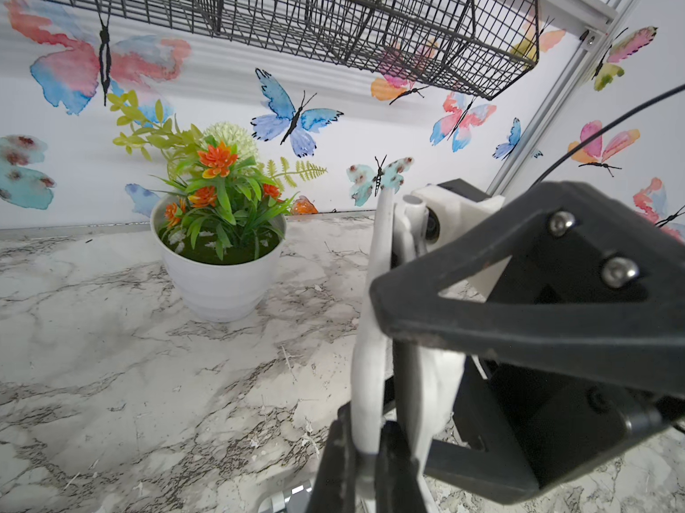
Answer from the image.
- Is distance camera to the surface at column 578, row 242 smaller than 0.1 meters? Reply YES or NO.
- YES
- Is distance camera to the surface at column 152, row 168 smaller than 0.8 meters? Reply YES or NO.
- YES
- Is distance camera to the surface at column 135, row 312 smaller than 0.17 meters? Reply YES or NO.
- NO
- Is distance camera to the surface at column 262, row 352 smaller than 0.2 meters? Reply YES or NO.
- NO
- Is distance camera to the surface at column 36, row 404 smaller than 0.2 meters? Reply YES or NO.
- NO
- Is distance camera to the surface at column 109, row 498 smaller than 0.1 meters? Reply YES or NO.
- NO
